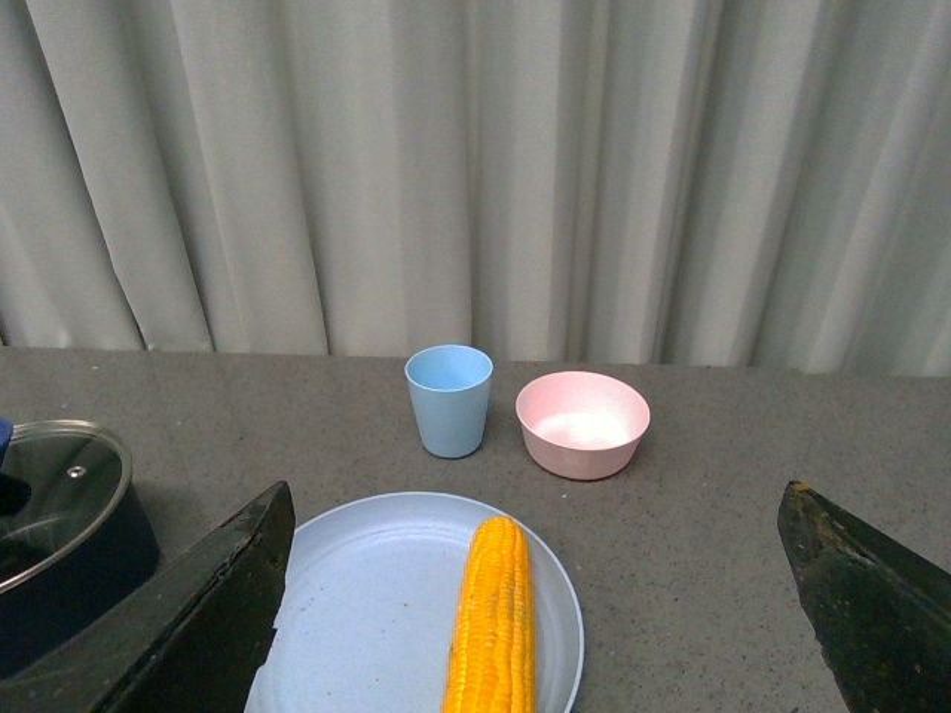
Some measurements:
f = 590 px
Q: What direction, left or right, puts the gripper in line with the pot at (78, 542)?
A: left
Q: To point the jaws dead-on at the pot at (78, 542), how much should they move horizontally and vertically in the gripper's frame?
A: left: 25.1 centimetres, then down: 20.4 centimetres
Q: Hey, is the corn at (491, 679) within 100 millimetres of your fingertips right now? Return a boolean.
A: false
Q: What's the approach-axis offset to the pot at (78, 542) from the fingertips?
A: about 17.8 centimetres
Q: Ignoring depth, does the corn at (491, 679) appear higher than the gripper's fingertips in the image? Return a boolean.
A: false
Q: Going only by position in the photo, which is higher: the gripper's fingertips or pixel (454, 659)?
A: the gripper's fingertips
